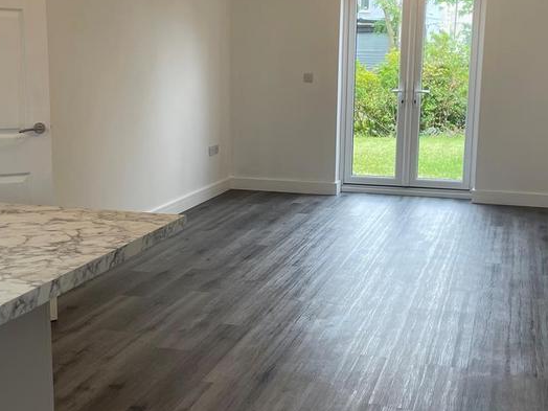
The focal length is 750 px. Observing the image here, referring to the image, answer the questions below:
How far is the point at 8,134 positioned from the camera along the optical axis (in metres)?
3.77

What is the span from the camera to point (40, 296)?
1568 mm

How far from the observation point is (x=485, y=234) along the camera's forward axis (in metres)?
6.01

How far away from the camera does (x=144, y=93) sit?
19.2 ft

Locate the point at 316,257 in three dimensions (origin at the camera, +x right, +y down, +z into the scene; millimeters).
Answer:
(298, 369, 5304)

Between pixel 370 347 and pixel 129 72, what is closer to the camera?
pixel 370 347

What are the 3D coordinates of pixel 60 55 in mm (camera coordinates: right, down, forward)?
(-1336, -934, 4684)

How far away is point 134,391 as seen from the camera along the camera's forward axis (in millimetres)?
3156

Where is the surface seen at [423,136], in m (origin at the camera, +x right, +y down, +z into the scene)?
(1.50, -0.69, 7.58)

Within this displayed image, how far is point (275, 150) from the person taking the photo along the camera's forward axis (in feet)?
25.5

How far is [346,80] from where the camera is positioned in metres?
7.62

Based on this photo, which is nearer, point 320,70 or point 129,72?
point 129,72

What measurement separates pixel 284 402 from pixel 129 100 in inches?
125

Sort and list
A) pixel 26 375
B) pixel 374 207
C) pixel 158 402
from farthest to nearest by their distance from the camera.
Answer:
pixel 374 207 > pixel 158 402 > pixel 26 375

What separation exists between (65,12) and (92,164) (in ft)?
3.36

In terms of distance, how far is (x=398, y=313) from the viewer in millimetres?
4170

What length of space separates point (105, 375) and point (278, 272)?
1.83 m

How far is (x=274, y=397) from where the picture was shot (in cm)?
312

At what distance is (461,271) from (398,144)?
2.87 meters

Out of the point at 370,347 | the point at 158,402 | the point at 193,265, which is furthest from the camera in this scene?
the point at 193,265

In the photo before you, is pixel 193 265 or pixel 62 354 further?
pixel 193 265

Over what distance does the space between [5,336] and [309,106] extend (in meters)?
5.92

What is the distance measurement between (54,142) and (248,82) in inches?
132
